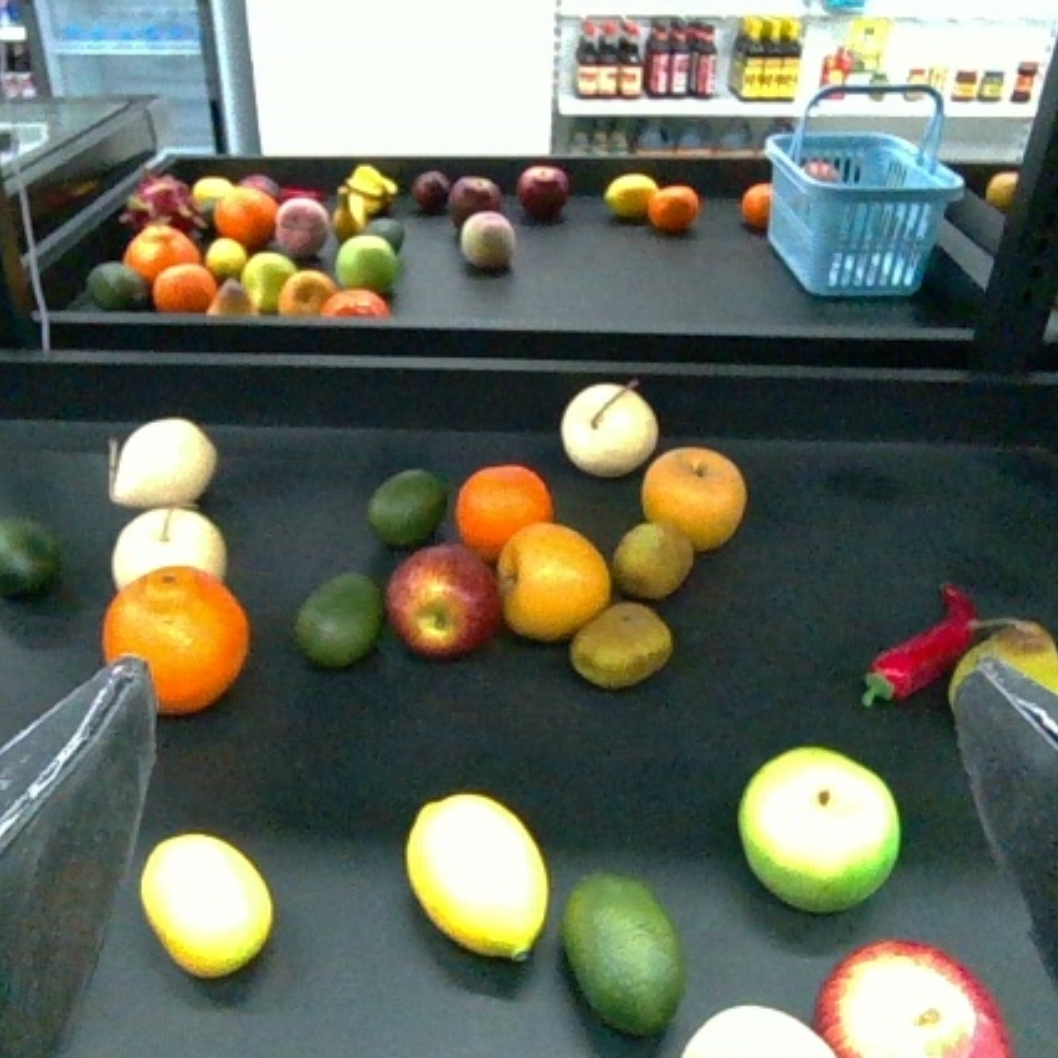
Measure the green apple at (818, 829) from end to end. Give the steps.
Physical size ~ 8.6 cm
Endpoints: (782, 902), (853, 760)
Size in pixels = sqrt((853 - 782)**2 + (902 - 760)**2) = 159 px
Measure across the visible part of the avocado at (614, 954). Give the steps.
Physical size ~ 5.8 cm
Endpoints: (565, 954), (681, 954)
Size in pixels = 681 - 565 = 116 px
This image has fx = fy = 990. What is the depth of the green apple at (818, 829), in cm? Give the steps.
Depth = focal length * physical size / size in pixels = 990 * 8.6 / 159 = 53.5 cm
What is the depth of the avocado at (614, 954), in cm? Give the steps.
Depth = focal length * physical size / size in pixels = 990 * 5.8 / 116 = 49.5 cm
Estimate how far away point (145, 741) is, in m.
0.102
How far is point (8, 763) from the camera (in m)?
0.079
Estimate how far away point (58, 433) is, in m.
1.011
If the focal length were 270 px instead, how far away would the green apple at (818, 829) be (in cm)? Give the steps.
Depth = focal length * physical size / size in pixels = 270 * 8.6 / 159 = 14.6 cm
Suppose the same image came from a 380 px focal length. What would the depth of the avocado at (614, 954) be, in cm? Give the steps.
Depth = focal length * physical size / size in pixels = 380 * 5.8 / 116 = 19.0 cm
